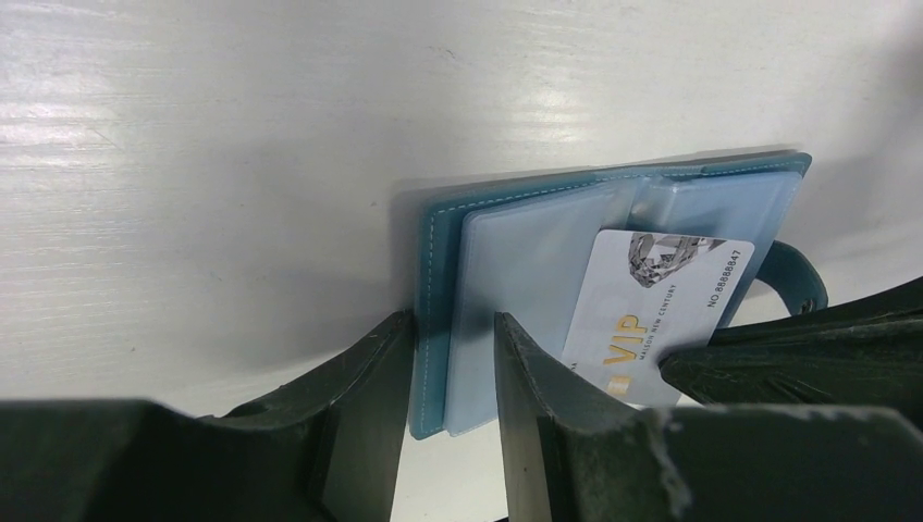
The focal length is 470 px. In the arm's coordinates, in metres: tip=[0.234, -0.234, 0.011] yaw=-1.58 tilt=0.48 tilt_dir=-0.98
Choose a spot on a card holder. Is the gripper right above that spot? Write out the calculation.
Card holder: pixel (527, 238)
Where the gripper would land: (453, 318)
Error right in the image ≈ 0.024 m
Error up in the image ≈ 0.025 m
Image right, in the arm's axes = (cos(yaw), sin(yaw)) = (cos(-1.58), sin(-1.58)) = (-0.009, -1.000)
Image up, in the arm's axes = (-sin(yaw), cos(yaw)) = (1.000, -0.009)
Move = error right × image right + error up × image up = 0.024 × (-0.009, -1.000) + 0.025 × (1.000, -0.009) = (0.025, -0.024) m
New position = tip + move = (0.234, -0.234) + (0.025, -0.024) = (0.259, -0.258) m
Length of the move = √(0.025² + (-0.024)²) = 0.035 m
Lined up (within 0.02 m)? 0.035 ≥ 0.02, so no
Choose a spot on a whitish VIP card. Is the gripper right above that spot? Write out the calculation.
Whitish VIP card: pixel (662, 277)
Where the gripper would land: (453, 318)
Error right in the image ≈ 0.076 m
Error up in the image ≈ 0.000 m
Image right, in the arm's axes = (cos(yaw), sin(yaw)) = (cos(-1.58), sin(-1.58)) = (-0.009, -1.000)
Image up, in the arm's axes = (-sin(yaw), cos(yaw)) = (1.000, -0.009)
Move = error right × image right + error up × image up = 0.076 × (-0.009, -1.000) + 0.000 × (1.000, -0.009) = (-0.001, -0.076) m
New position = tip + move = (0.234, -0.234) + (-0.001, -0.076) = (0.233, -0.310) m
Length of the move = √((-0.001)² + (-0.076)²) = 0.076 m
Lined up (within 0.02 m)? 0.076 ≥ 0.02, so no
